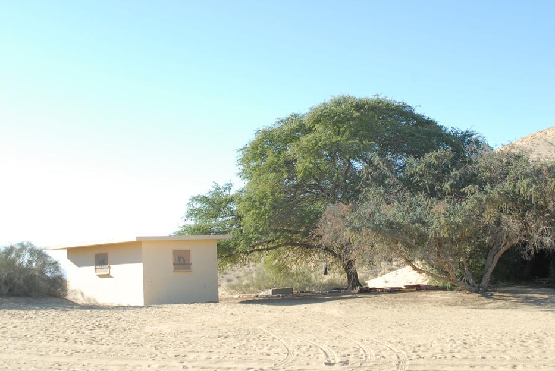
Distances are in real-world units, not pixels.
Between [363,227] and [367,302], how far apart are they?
4064 mm

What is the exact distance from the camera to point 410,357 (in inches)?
425

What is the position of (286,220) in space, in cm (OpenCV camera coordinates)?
(36, 138, 2373)

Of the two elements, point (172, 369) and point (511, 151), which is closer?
point (172, 369)

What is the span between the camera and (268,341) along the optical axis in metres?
13.0

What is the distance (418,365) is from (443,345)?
2257 mm

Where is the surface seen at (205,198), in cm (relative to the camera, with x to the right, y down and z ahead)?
(-323, 57, 2682)

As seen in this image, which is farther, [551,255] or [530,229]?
[551,255]

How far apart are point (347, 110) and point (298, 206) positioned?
4.41m

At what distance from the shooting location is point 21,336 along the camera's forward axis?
13.9m

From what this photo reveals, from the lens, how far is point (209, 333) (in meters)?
14.3

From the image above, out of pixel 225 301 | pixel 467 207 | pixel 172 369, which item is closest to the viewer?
pixel 172 369

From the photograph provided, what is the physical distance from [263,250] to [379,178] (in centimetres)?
676

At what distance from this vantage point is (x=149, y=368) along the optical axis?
991 centimetres

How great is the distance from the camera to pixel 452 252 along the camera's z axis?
19831mm

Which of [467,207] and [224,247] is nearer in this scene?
[467,207]

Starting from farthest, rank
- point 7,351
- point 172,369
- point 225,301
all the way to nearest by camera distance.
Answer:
point 225,301 > point 7,351 > point 172,369

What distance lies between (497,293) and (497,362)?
1422 centimetres

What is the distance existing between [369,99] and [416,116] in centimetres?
243

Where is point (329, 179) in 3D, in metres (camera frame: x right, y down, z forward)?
(2.11, -0.25, 23.96)

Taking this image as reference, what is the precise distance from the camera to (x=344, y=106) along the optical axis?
2442 centimetres

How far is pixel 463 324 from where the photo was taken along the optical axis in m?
15.4

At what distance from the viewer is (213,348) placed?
472 inches
